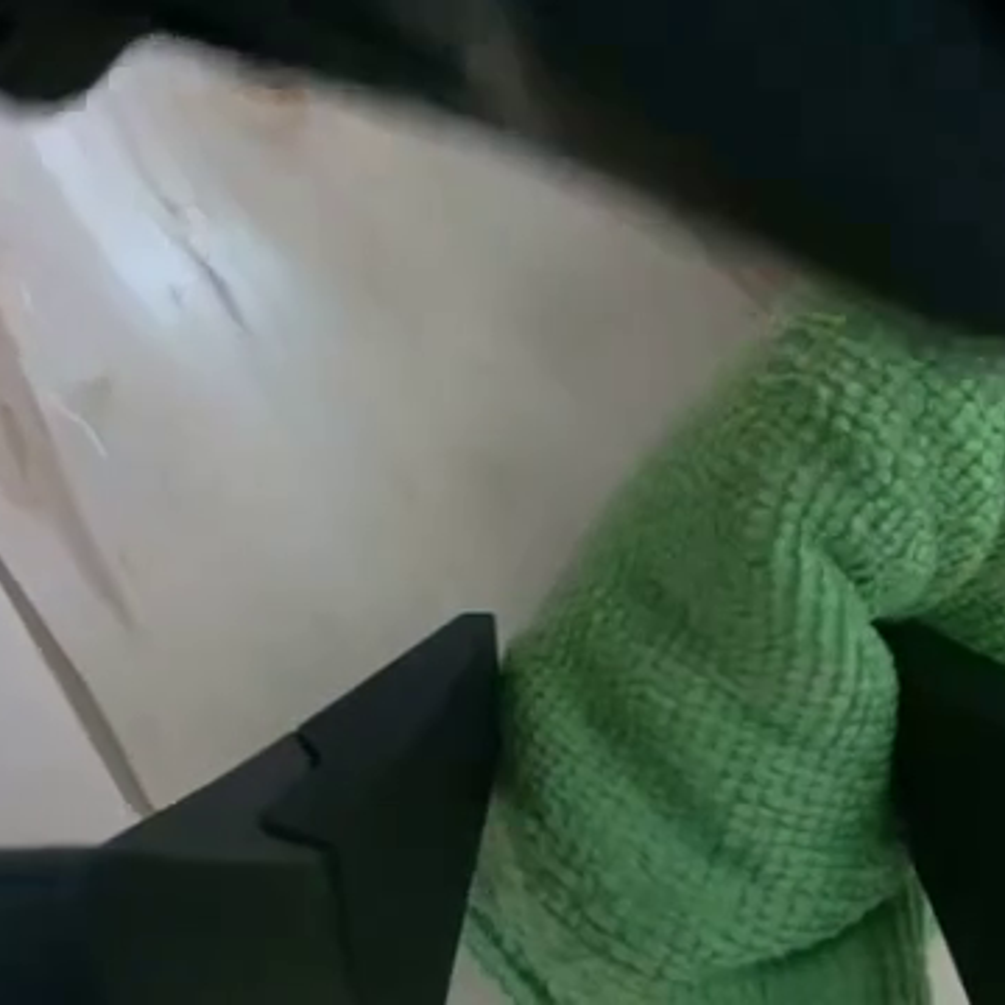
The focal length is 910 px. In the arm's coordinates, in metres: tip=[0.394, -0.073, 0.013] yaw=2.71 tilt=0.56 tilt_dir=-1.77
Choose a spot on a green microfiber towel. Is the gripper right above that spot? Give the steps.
Green microfiber towel: pixel (953, 484)
Going straight down, the gripper lands at: (704, 658)
Offset right in the image ≈ 0.024 m
Offset up in the image ≈ 0.014 m
Image right, in the arm's axes = (cos(yaw), sin(yaw)) = (cos(2.71), sin(2.71)) = (-0.908, 0.418)
Image up, in the arm's axes = (-sin(yaw), cos(yaw)) = (-0.418, -0.908)
Move = offset right × image right + offset up × image up = 0.024 × (-0.908, 0.418) + 0.014 × (-0.418, -0.908) = (-0.028, -0.003) m
Goal = tip + move = (0.394, -0.073) + (-0.028, -0.003) = (0.366, -0.076) m
Distance to move = √((-0.028)² + (-0.003)²) = 0.028 m
Lined up (within 0.02 m)? 0.028 ≥ 0.02, so no
